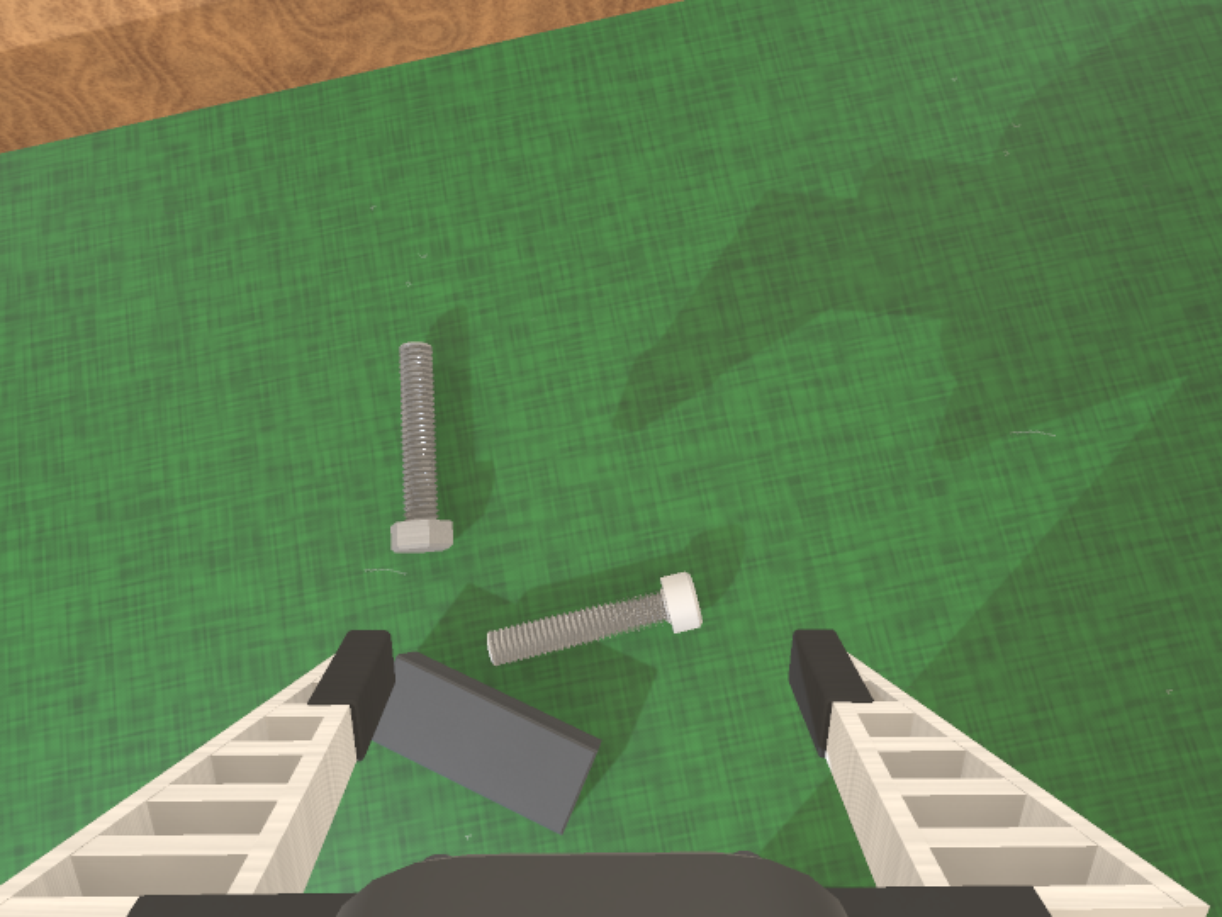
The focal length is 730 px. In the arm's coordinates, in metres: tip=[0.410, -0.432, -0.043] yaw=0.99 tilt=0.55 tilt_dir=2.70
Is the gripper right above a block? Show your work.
Block: at (486, 741)
Going straight down, the gripper lands at: (608, 643)
Gap right in the image ≈ -0.030 m
Gap up in the image ≈ -0.023 m
Image right, in the arm's axes = (cos(yaw), sin(yaw)) = (cos(0.99), sin(0.99)) = (0.549, 0.836)
Image up, in the arm's axes = (-sin(yaw), cos(yaw)) = (-0.836, 0.549)
Move = gap right · image right + gap up · image up = -0.030 · (0.549, 0.836) + (-0.023) · (-0.836, 0.549) = (0.003, -0.038) m
New position = tip + move = (0.410, -0.432) + (0.003, -0.038) = (0.413, -0.470) m
Length of the move = √(0.003² + (-0.038)²) = 0.038 m
Lined up (within 0.02 m)? 0.038 ≥ 0.02, so no
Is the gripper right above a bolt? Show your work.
Bolt: at (599, 622)
Going straight down, the gripper lands at: (608, 643)
Gap right in the image ≈ -0.002 m
Gap up in the image ≈ 0.006 m
Image right, in the arm's axes = (cos(yaw), sin(yaw)) = (cos(0.99), sin(0.99)) = (0.549, 0.836)
Image up, in the arm's axes = (-sin(yaw), cos(yaw)) = (-0.836, 0.549)
Move = gap right · image right + gap up · image up = -0.002 · (0.549, 0.836) + 0.006 · (-0.836, 0.549) = (-0.006, 0.002) m
New position = tip + move = (0.410, -0.432) + (-0.006, 0.002) = (0.404, -0.430) m
Length of the move = √((-0.006)² + 0.002²) = 0.006 m
Lined up (within 0.02 m)? 0.006 < 0.02, so yes
